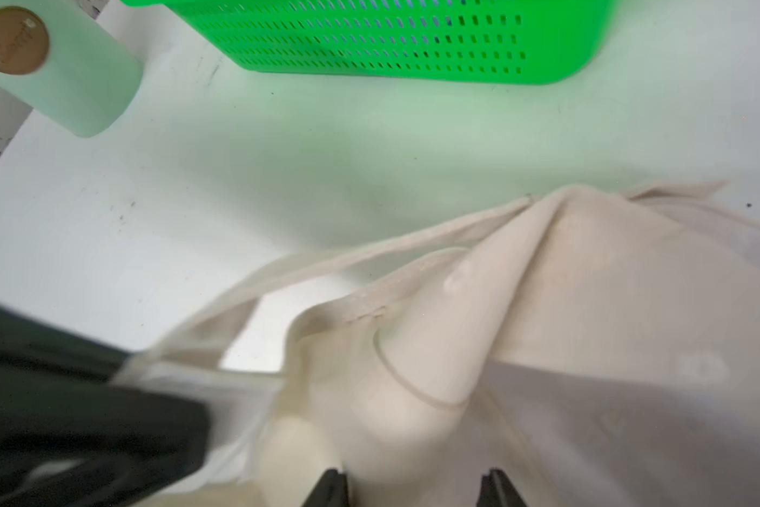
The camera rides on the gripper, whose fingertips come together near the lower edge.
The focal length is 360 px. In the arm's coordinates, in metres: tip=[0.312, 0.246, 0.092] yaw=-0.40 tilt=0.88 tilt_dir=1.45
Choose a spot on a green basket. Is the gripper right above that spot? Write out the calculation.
Green basket: at (497, 20)
Spot straight below the gripper: (408, 488)
Error right in the picture ≈ 0.036 m
Error up in the picture ≈ 0.190 m
Picture right, in the arm's axes = (cos(yaw), sin(yaw)) = (cos(-0.40), sin(-0.40)) = (0.921, -0.389)
Picture up, in the arm's axes = (-sin(yaw), cos(yaw)) = (0.389, 0.921)
Move = error right × picture right + error up × picture up = 0.036 × (0.921, -0.389) + 0.190 × (0.389, 0.921) = (0.107, 0.161) m
Target = tip + move = (0.312, 0.246) + (0.107, 0.161) = (0.419, 0.407) m
Length of the move = √(0.107² + 0.161²) = 0.193 m
Lined up (within 0.02 m)? 0.193 ≥ 0.02, so no
